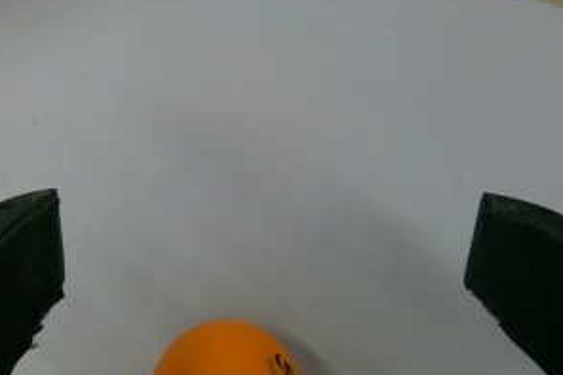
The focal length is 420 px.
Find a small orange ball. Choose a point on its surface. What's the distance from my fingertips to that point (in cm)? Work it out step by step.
Where the fingertips would meet: at (254, 195), depth ≈ 11.2 cm
Small orange ball: at (227, 362), depth ≈ 9.9 cm
Forward = object depth − fingertip depth = 9.9 − 11.2 = -1.3 cm
Right of the fingertips ≈ -0.8 cm
Down from the fingertips ≈ 3.9 cm
Straight-line distance = √(forward² + right² + down²) = √((-1.3)² + (-0.8)² + 3.9²) = 4.2 cm
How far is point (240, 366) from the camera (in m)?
0.098
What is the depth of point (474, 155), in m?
0.176
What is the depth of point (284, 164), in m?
0.175
